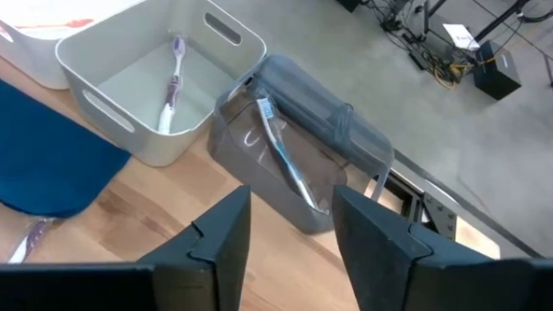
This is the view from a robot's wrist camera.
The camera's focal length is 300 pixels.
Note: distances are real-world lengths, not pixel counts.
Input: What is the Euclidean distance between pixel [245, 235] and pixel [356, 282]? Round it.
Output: About 3 centimeters, straight-line.
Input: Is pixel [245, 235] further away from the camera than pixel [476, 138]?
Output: No
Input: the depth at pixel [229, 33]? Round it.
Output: Looks like 39 centimeters.
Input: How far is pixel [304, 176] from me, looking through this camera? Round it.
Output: About 40 centimeters.
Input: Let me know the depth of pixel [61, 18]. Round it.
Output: Around 36 centimeters.
